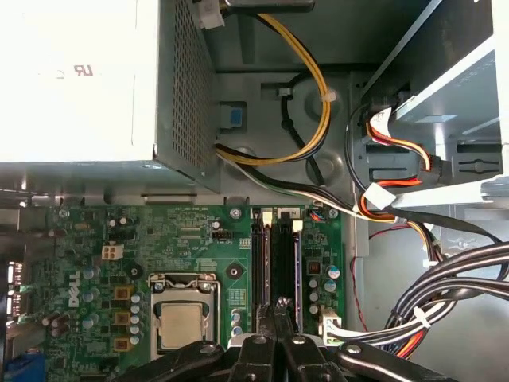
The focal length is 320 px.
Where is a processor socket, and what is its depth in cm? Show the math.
Location: (184, 298)
Edges: (151, 316), (219, 314)
Apparent size = √((219 - 151)² + (316 - 314)²) = 68 px
Actual size ≈ 5.0 cm
Depth = focal length × actual size / apparent size = 320 × 5.0 / 68 = 23.5 cm
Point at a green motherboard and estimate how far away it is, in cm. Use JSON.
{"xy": [115, 256], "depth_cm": 22.8}
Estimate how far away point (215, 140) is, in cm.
22.6
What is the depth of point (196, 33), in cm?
16.0
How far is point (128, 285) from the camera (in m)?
0.235
